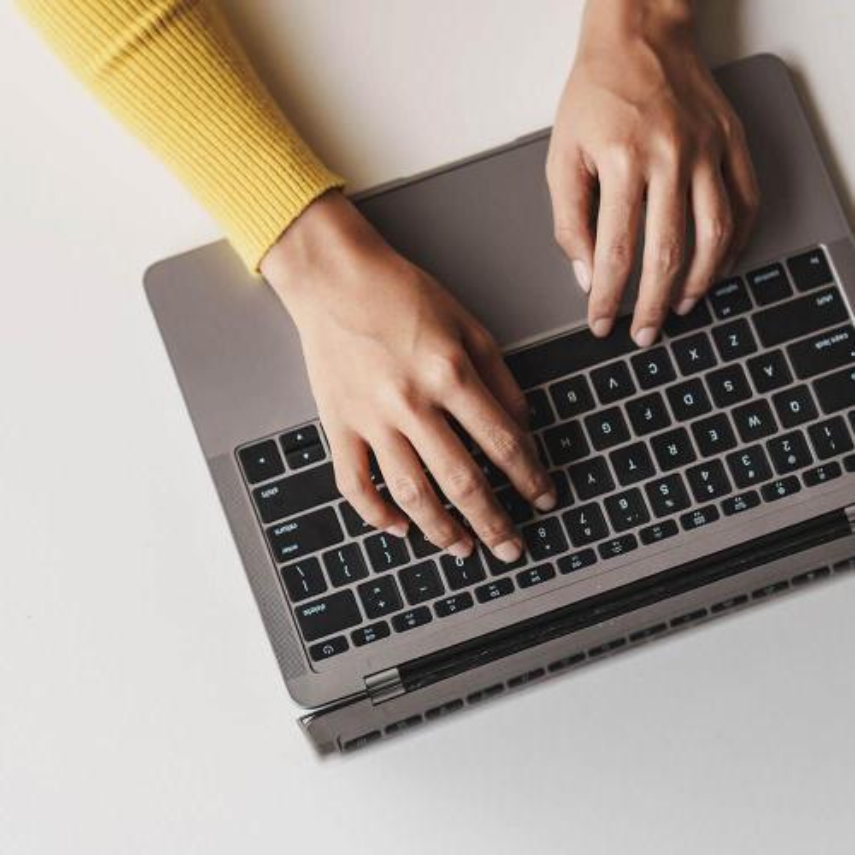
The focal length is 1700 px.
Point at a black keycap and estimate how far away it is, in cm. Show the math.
Position in the image: (799, 317)
Endpoints: (758, 330), (843, 303)
Size in the image = sqrt((843 - 758)^2 + (330 - 303)^2) = 89 px
Real size: about 4.1 cm
Depth = focal length * real size / size in the image = 1700 * 4.1 / 89 = 78.3 cm
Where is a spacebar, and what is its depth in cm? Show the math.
Position in the image: (568, 354)
Endpoints: (512, 371), (631, 339)
Size in the image = sqrt((631 - 512)^2 + (371 - 339)^2) = 123 px
Real size: about 5.7 cm
Depth = focal length * real size / size in the image = 1700 * 5.7 / 123 = 78.8 cm
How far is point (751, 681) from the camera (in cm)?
80.8
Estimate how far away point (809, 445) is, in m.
0.778
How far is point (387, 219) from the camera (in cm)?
79.0
